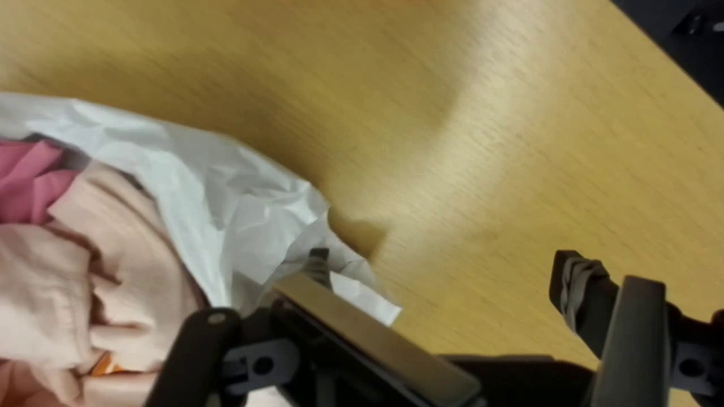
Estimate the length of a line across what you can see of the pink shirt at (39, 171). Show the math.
Actual size: about 4.1 cm
Edge pixels: (39, 139), (39, 224)
Apparent size = 224 - 139 = 85 px
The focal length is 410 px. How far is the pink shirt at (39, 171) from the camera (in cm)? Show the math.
Distance = focal length * actual size / apparent size = 410 * 4.1 / 85 = 19.8 cm
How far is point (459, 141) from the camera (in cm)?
23.8
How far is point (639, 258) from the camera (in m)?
0.278
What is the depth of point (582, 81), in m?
0.225
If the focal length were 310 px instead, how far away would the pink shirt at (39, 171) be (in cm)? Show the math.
Distance = focal length * actual size / apparent size = 310 * 4.1 / 85 = 15.0 cm
